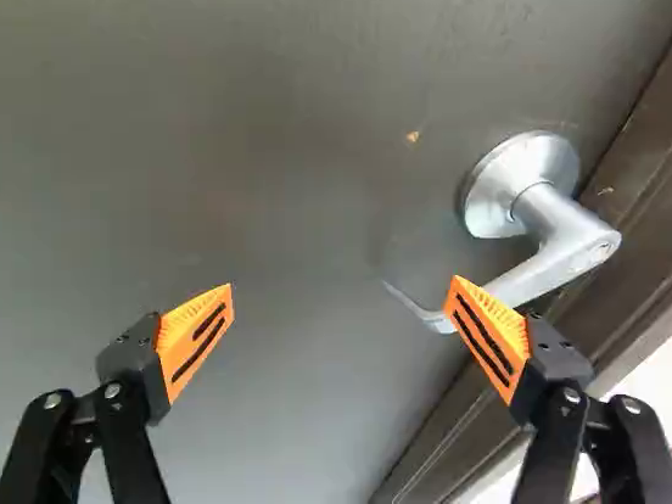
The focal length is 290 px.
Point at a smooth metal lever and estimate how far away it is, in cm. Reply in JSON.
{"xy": [516, 190], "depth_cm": 19.6}
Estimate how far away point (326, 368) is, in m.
0.302
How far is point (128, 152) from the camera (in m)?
0.155
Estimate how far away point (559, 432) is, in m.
0.091
